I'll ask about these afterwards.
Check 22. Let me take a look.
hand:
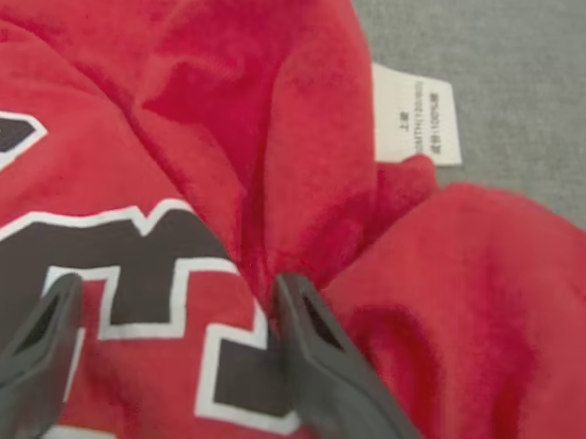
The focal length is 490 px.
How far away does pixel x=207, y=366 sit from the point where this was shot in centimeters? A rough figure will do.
About 8 centimeters
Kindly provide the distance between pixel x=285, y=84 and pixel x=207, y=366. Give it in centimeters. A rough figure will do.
About 6 centimeters
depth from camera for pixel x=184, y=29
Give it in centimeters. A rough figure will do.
About 11 centimeters
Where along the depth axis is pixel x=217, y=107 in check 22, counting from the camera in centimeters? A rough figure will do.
About 11 centimeters
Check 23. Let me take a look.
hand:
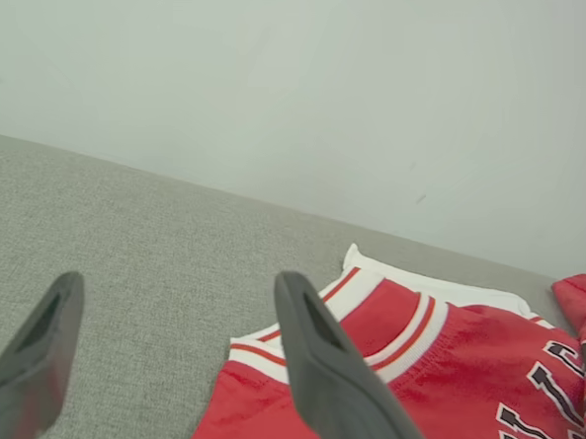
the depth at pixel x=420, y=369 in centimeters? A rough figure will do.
About 26 centimeters
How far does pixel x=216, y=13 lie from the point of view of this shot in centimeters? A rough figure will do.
About 54 centimeters
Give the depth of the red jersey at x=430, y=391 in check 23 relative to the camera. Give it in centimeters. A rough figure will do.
About 26 centimeters
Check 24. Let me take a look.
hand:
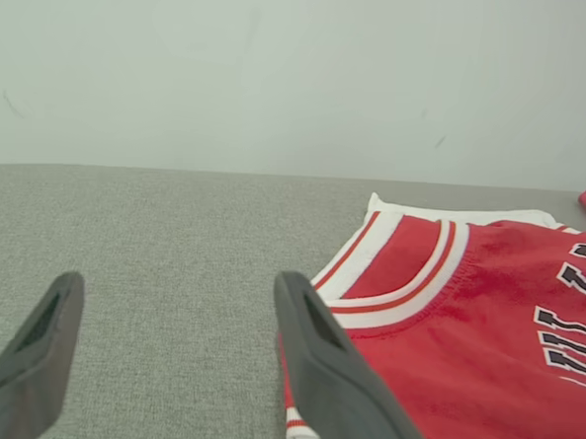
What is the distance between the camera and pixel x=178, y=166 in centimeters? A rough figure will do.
About 63 centimeters
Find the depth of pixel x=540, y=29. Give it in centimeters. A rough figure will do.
About 65 centimeters
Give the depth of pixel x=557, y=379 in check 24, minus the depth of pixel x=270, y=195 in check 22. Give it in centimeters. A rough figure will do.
13 centimeters
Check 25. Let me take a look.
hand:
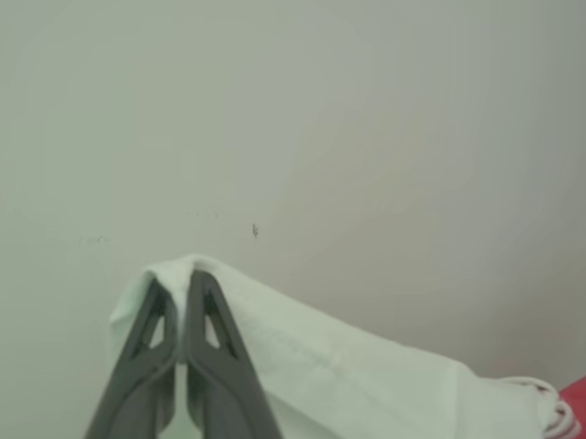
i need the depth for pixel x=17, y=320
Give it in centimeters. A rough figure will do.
About 25 centimeters
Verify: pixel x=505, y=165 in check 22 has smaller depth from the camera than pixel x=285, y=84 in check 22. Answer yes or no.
No
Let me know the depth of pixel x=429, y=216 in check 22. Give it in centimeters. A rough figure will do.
About 10 centimeters
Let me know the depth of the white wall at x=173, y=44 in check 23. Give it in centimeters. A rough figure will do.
About 54 centimeters
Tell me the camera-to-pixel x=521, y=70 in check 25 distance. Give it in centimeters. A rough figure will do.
About 39 centimeters
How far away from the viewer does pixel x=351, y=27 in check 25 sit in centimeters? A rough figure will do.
About 32 centimeters
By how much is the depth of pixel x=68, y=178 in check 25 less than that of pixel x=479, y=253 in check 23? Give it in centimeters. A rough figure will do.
46 centimeters
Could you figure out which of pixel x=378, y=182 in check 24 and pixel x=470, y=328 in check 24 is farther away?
Pixel x=378, y=182 in check 24
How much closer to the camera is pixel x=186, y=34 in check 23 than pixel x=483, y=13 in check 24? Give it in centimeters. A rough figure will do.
9 centimeters
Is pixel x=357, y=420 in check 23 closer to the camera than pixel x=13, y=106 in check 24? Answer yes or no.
Yes
